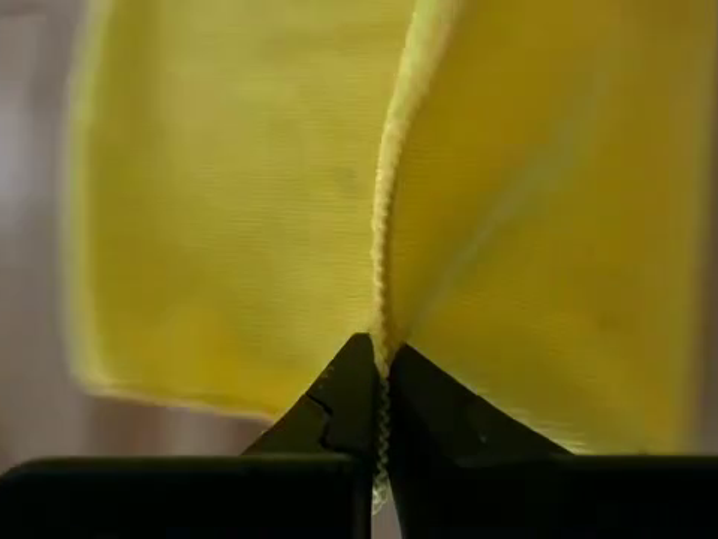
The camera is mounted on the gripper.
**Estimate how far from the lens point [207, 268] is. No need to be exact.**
Around 7 inches.

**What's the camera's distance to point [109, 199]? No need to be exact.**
Around 8 inches.

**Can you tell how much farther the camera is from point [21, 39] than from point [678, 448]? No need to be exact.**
Around 3 inches.

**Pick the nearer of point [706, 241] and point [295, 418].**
Point [295, 418].

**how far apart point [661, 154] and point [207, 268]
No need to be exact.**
Around 7 inches.

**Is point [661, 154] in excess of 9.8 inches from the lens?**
No.

